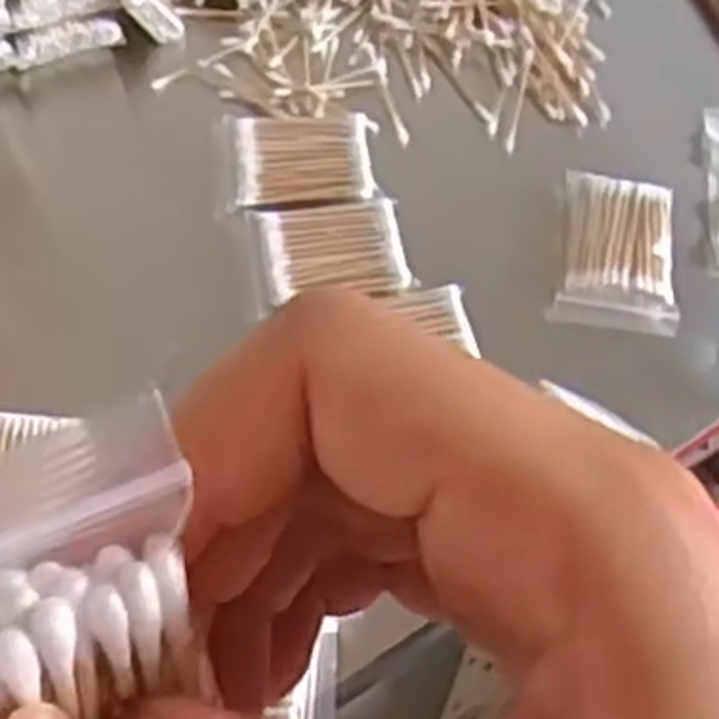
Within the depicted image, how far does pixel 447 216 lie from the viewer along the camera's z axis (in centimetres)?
71.9

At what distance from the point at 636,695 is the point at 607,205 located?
23.11 inches

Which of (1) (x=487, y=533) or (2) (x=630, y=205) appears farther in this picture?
(2) (x=630, y=205)

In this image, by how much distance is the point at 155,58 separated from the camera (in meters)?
0.74

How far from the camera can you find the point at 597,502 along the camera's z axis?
0.14m

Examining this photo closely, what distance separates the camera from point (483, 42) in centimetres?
75.9

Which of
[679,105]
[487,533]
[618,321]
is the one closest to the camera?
[487,533]

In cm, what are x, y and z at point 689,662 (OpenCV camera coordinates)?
(3.5, 3.2, 13.8)

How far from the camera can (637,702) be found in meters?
0.14

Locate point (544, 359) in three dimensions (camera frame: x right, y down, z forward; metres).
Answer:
(0.100, 0.000, 0.692)

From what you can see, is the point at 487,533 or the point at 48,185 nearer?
the point at 487,533

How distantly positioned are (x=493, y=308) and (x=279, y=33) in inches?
8.13

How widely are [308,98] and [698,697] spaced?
0.62m

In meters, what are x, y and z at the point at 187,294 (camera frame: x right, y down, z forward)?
(-0.090, -0.034, 0.661)

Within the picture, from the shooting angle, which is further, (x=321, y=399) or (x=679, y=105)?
(x=679, y=105)

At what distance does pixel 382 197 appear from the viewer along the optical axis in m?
0.69

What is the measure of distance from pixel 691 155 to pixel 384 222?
20.7 cm

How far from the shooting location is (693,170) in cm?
75.5

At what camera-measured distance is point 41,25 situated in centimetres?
68.1

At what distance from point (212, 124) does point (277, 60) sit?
0.06 metres

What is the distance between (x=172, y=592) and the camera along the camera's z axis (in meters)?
0.15

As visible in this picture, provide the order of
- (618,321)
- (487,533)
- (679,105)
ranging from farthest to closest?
(679,105)
(618,321)
(487,533)

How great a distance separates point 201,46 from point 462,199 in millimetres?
181
